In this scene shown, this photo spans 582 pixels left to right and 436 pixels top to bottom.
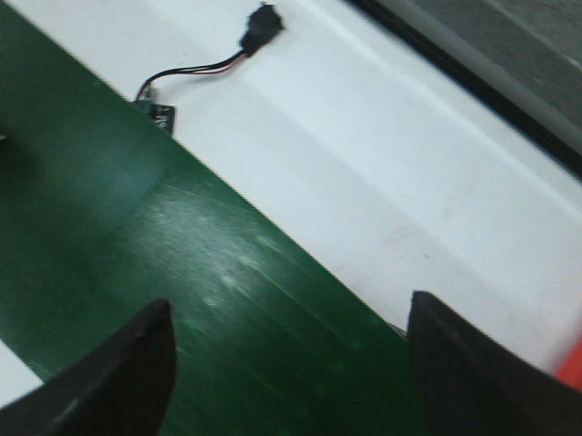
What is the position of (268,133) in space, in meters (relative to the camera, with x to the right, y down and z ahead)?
(-0.014, -0.055, 0.328)

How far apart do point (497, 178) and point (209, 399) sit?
243 mm

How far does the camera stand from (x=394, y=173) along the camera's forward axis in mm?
324

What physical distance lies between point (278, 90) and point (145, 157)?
0.12 metres

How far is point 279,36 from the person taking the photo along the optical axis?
13.46 inches

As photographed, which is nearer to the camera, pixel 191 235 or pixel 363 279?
pixel 191 235

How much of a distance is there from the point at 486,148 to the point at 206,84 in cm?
21.0

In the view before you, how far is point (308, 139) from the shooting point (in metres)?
0.33

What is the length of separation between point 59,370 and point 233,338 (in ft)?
0.30

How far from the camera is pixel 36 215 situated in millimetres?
253

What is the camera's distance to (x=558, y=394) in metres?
0.07

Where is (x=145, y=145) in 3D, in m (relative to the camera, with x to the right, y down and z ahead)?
(-0.082, -0.036, 0.258)

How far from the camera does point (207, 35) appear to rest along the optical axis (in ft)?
1.12

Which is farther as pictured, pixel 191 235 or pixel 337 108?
pixel 337 108

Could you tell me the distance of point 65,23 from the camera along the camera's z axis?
13.39 inches

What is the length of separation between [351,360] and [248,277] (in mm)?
70

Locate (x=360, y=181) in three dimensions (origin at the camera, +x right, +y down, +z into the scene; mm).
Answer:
(52, -19, 323)

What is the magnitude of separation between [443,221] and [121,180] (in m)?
0.22

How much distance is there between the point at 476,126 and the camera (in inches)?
13.00

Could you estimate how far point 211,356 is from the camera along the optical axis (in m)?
0.24
